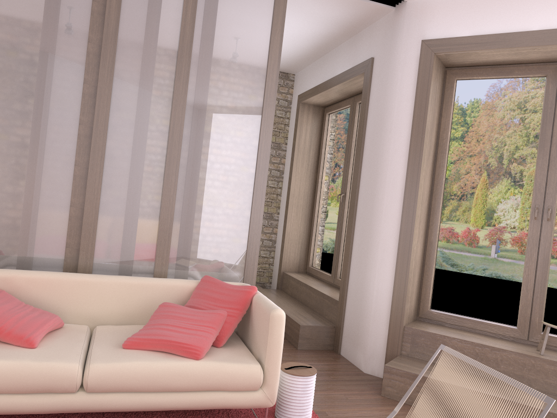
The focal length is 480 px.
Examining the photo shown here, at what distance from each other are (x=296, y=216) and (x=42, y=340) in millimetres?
4110

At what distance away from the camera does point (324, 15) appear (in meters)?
4.67

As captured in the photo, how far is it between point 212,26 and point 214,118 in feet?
2.29

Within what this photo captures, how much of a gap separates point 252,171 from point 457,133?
1859mm

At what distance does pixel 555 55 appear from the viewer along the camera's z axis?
3.75 metres

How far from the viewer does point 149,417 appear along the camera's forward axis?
2.90 meters

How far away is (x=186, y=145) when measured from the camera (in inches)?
144

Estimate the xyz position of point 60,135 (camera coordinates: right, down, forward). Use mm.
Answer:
(-1576, -528, 3481)

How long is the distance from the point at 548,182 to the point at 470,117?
2.72 feet

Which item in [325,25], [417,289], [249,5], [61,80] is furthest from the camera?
[325,25]

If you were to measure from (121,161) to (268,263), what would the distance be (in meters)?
3.64

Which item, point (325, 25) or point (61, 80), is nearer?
point (61, 80)

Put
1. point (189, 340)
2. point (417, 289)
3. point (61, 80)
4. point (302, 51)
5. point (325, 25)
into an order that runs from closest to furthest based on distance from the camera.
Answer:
point (189, 340) < point (61, 80) < point (417, 289) < point (325, 25) < point (302, 51)

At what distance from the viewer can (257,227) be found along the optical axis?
385 cm

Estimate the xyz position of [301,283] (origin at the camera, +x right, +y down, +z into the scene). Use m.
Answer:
(0.27, 0.90, 5.83)

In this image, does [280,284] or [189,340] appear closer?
[189,340]

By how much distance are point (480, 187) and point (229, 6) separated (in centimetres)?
254

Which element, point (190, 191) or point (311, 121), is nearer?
point (190, 191)

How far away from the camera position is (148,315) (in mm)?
3383

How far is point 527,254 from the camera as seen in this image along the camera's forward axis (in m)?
3.89

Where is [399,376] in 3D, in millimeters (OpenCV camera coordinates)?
(912, 1261, 3636)

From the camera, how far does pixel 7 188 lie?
3.39m

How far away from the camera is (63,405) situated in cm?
249
